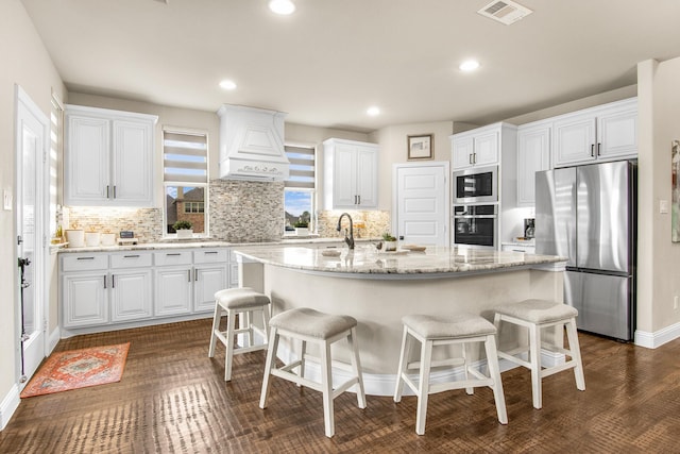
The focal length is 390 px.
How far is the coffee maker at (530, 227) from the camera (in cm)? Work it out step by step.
Edges: (529, 218), (529, 239)
Physical span: about 29.0 cm
Span in the image = 239 - 218 = 21 px
Distance = focal length * physical span / span in the image = 390 * 29.0 / 21 = 538.6 cm
